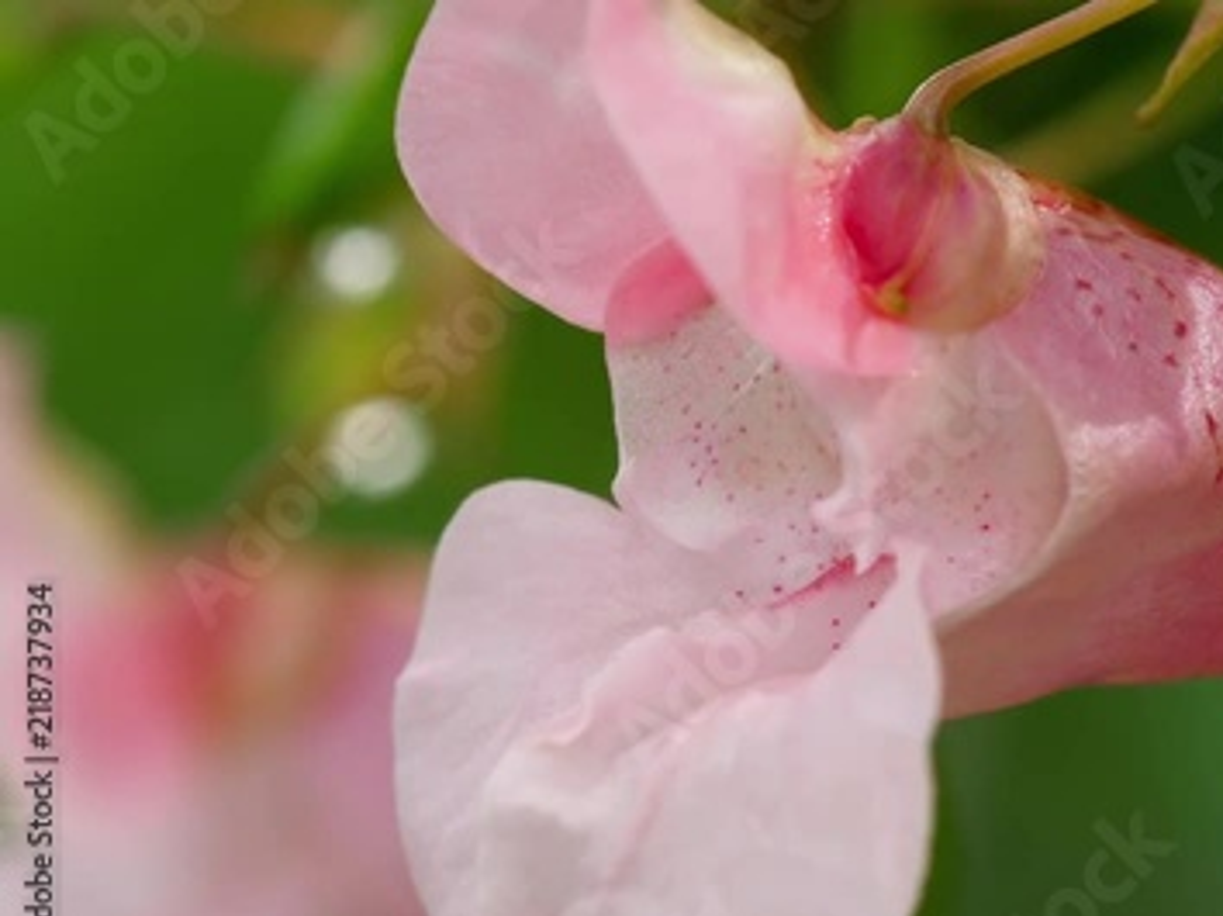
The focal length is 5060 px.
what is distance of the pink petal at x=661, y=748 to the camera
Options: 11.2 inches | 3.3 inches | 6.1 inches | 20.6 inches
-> 6.1 inches
